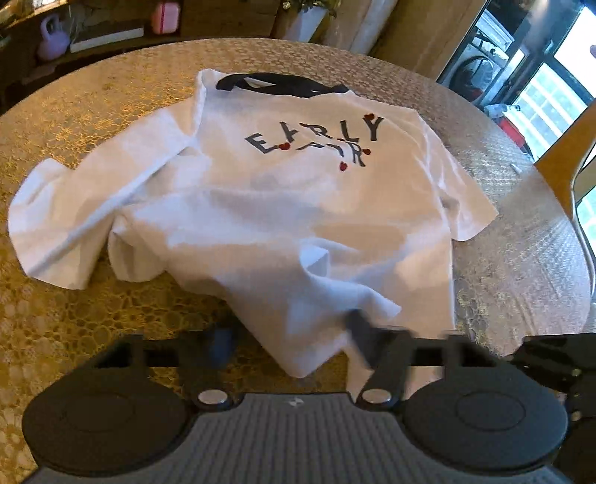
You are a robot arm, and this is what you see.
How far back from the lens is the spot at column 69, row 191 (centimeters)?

13 cm

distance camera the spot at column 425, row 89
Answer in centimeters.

46 cm

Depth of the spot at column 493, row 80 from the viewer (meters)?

1.33 m

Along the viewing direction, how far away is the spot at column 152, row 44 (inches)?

38 in

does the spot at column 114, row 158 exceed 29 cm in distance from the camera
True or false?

false

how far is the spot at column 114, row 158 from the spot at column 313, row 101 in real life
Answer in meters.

0.20 m

